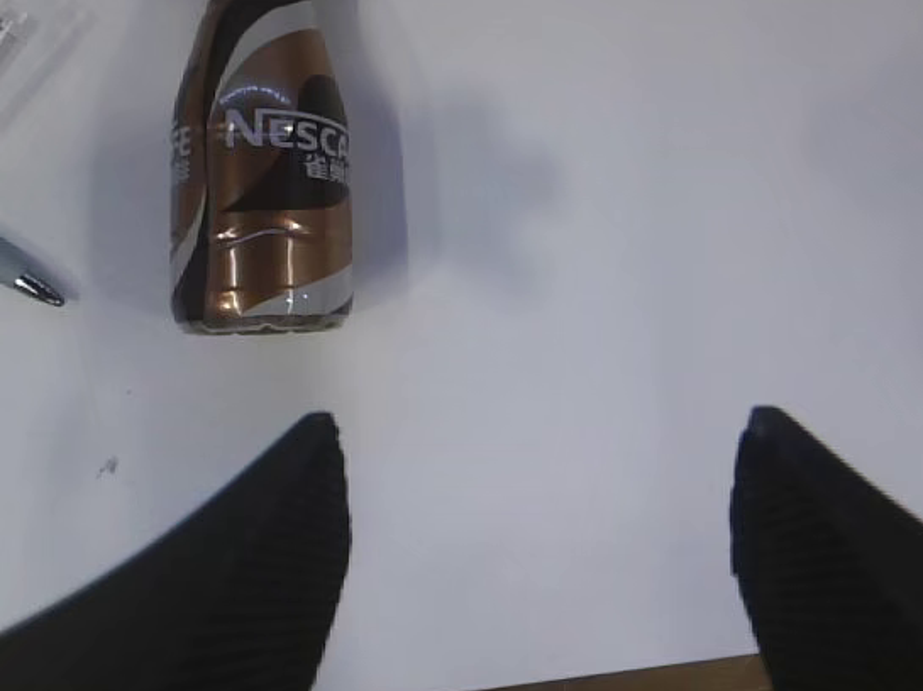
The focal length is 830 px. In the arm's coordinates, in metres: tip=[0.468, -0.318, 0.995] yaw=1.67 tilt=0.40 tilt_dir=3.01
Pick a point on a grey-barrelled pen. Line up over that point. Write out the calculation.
Grey-barrelled pen: pixel (17, 275)
Spot straight below the gripper: (475, 303)
Offset right in the picture ~ -0.162 m
Offset up in the picture ~ 0.013 m
Picture right, in the arm's axes = (cos(yaw), sin(yaw)) = (cos(1.67), sin(1.67)) = (-0.099, 0.995)
Picture up, in the arm's axes = (-sin(yaw), cos(yaw)) = (-0.995, -0.099)
Move = offset right * picture right + offset up * picture up = -0.162 * (-0.099, 0.995) + 0.013 * (-0.995, -0.099) = (0.003, -0.162) m
New position = tip + move = (0.468, -0.318) + (0.003, -0.162) = (0.471, -0.480) m
Length of the move = sqrt(0.003**2 + (-0.162)**2) = 0.162 m
Already lined up (within 0.02 m)? 0.162 >= 0.02, so no
